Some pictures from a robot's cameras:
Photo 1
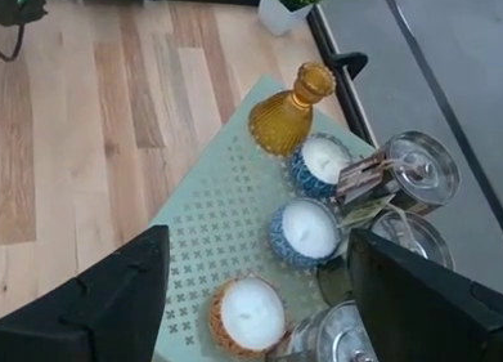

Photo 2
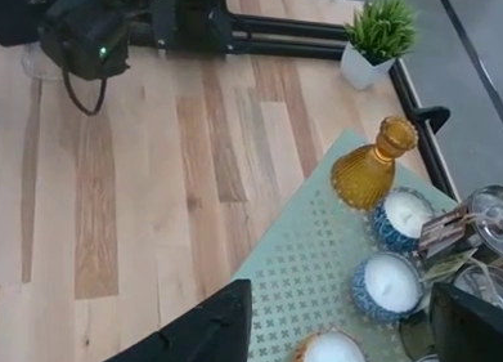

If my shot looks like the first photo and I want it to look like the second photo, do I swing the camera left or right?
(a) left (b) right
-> a
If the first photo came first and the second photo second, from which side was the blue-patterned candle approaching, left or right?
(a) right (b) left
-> b
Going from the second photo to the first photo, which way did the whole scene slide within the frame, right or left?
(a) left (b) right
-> a
